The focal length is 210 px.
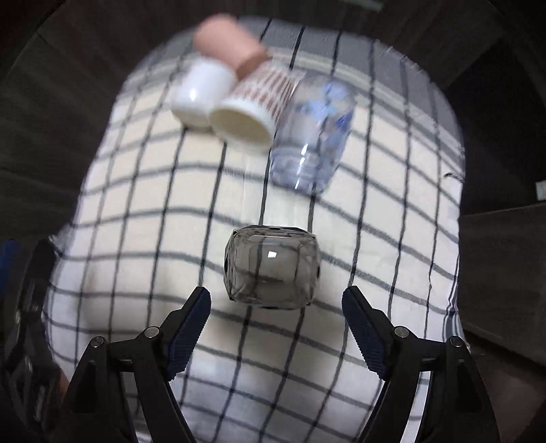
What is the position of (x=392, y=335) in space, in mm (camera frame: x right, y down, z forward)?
(45, 39, 66)

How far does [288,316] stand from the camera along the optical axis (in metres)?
0.21

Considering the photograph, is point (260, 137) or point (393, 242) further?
point (393, 242)

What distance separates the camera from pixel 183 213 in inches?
8.77

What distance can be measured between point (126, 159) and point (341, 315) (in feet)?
1.12

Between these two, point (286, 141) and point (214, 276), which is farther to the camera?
point (214, 276)

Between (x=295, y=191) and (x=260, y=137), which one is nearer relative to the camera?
(x=260, y=137)

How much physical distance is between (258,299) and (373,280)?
0.15 meters

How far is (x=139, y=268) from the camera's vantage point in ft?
0.70

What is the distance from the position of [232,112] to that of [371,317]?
7.41 inches

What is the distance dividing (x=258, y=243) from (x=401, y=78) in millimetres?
354

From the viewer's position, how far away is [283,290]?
126 millimetres

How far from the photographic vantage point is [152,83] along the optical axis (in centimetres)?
22.9

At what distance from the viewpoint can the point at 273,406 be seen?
0.20m

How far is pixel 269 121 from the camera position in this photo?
0.557ft

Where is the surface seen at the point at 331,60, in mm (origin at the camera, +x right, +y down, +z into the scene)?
(84, -264, 227)

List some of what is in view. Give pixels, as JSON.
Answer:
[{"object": "faceted glass cup", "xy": [272, 268]}]

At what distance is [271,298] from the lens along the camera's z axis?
0.13m
